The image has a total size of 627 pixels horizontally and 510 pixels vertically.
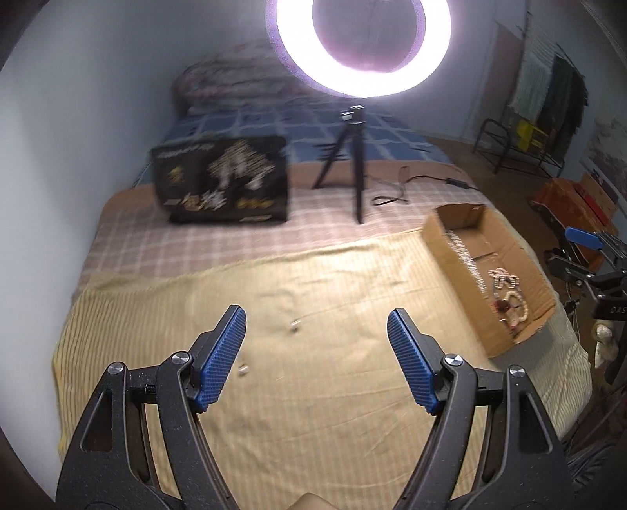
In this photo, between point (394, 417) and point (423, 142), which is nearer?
point (394, 417)

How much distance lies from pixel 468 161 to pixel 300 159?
1623 mm

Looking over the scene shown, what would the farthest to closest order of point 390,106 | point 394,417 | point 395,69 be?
point 390,106, point 395,69, point 394,417

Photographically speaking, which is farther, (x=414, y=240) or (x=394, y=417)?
(x=414, y=240)

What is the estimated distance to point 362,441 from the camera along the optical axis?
198mm

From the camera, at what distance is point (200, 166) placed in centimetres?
33.9

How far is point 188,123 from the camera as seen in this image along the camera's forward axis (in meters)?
0.821

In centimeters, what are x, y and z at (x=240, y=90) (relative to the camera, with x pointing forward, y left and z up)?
(85.3, 31.9, 68.0)

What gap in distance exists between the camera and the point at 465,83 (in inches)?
54.62

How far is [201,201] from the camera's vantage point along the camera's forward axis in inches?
14.43

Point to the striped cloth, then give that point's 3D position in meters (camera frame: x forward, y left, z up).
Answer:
(314, 392), at (0.236, 0.000, -0.163)

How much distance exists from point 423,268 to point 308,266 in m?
0.185

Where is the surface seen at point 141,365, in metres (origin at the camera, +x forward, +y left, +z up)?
(0.223, 0.220, -0.150)

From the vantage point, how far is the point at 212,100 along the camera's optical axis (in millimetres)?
845

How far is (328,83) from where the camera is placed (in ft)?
0.924

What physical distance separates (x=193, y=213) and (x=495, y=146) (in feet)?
8.976

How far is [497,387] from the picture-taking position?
0.056 meters

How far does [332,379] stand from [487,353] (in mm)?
232
